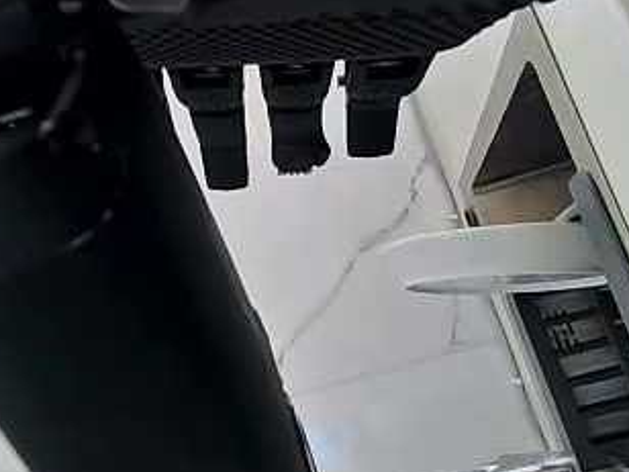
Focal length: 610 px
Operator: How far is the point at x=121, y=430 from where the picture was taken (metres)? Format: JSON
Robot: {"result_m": 0.071}
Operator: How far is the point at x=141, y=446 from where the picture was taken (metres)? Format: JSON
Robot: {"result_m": 0.073}
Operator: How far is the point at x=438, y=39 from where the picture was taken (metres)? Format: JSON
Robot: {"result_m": 0.079}
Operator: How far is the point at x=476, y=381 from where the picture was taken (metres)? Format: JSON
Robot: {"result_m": 0.702}
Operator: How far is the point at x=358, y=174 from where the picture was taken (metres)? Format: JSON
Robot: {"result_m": 0.767}
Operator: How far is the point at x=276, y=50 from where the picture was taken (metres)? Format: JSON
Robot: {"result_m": 0.078}
